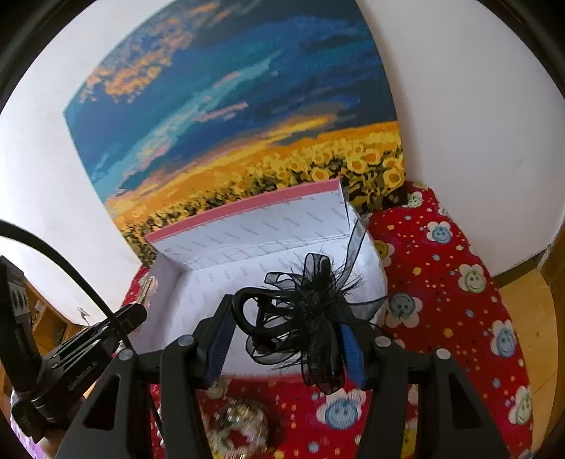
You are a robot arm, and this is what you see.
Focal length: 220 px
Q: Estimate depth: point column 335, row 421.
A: Around 125 mm.
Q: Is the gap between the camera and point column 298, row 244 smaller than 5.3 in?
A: No.
